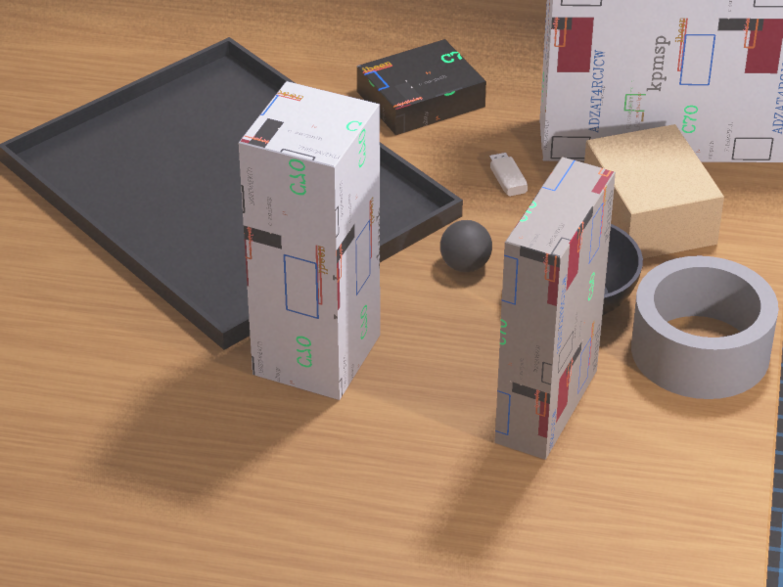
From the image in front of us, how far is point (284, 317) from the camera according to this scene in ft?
4.614

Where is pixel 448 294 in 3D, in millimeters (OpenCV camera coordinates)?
(43, 1, 1523)

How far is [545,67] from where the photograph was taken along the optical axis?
5.319 ft

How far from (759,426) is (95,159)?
581 millimetres

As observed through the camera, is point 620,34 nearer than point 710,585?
No

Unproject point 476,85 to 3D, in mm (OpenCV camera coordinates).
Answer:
(70, -172, 1682)

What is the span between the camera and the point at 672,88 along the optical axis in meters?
1.598

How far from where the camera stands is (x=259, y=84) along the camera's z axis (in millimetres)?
1721

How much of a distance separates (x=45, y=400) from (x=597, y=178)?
1.385ft

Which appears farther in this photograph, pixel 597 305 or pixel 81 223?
pixel 81 223

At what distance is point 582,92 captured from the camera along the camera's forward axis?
160.1 centimetres

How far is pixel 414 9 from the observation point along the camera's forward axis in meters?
1.814

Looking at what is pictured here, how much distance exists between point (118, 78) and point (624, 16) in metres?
0.450

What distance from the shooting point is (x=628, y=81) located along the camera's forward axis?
159.4 cm

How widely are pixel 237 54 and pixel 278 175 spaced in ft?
1.457

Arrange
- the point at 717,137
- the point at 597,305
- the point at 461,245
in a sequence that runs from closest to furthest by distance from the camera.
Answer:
the point at 597,305 < the point at 461,245 < the point at 717,137

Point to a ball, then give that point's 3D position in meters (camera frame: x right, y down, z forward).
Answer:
(466, 246), at (0.056, -0.035, 1.515)

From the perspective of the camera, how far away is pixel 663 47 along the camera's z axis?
1572mm
